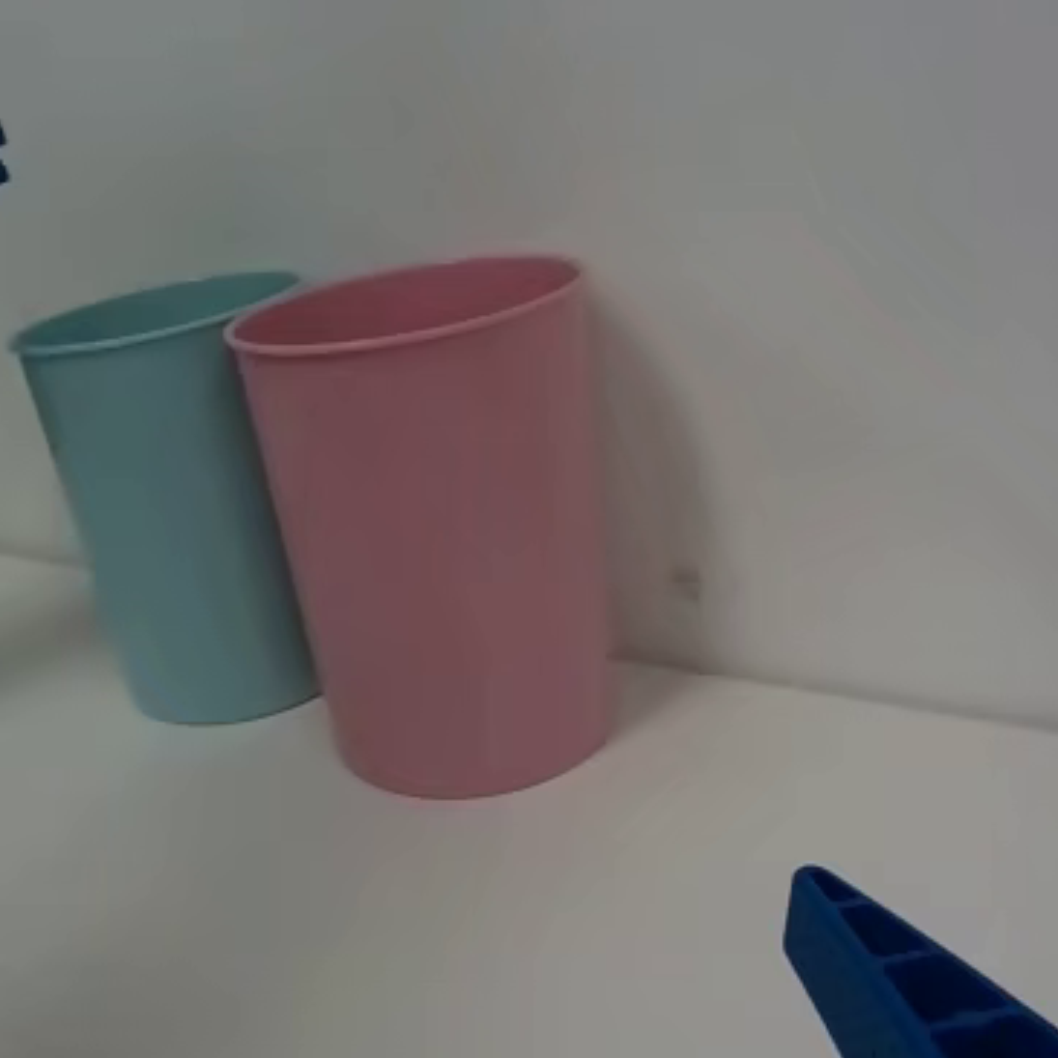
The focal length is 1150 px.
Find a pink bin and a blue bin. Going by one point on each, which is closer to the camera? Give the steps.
Pink bin: pixel (444, 529), depth ≈ 47.4 cm
Blue bin: pixel (189, 529), depth ≈ 58.8 cm
Comparison: 47.4 < 58.8
Answer: pink bin
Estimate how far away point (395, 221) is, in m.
0.60
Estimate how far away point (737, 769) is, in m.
0.53
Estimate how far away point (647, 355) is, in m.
0.55
